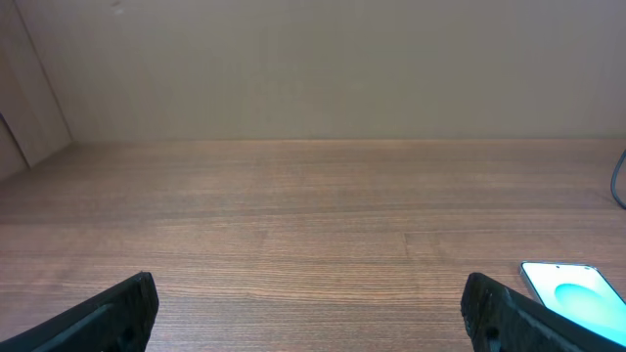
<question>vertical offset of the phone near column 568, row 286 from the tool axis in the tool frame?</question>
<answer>Down: 14.9 cm</answer>
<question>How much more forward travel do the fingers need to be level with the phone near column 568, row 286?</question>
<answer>14.7 cm</answer>
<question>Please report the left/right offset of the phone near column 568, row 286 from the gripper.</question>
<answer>Right: 23.8 cm</answer>
